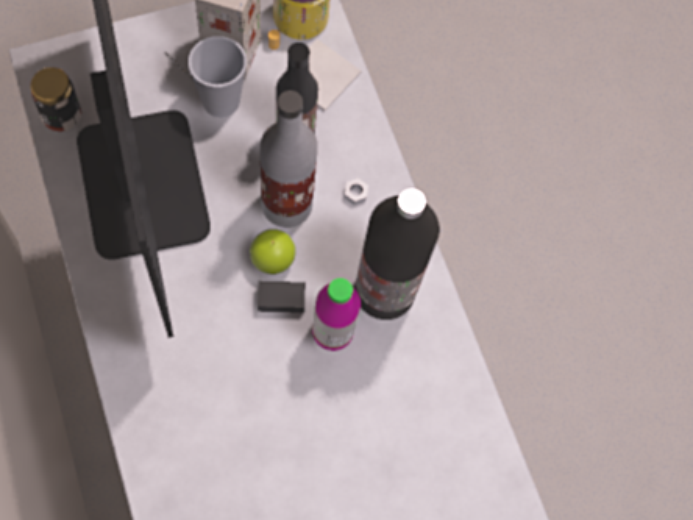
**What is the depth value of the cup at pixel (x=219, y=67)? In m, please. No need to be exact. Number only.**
1.6

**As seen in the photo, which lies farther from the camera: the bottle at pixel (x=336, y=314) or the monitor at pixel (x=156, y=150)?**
monitor

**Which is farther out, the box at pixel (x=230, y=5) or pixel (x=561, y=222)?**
pixel (x=561, y=222)

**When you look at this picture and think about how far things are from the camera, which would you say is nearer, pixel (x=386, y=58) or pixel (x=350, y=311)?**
pixel (x=350, y=311)

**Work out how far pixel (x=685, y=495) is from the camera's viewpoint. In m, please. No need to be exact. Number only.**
2.2

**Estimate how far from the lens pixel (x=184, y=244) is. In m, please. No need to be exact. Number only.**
1.5

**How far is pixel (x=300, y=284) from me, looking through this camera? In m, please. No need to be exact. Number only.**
1.5

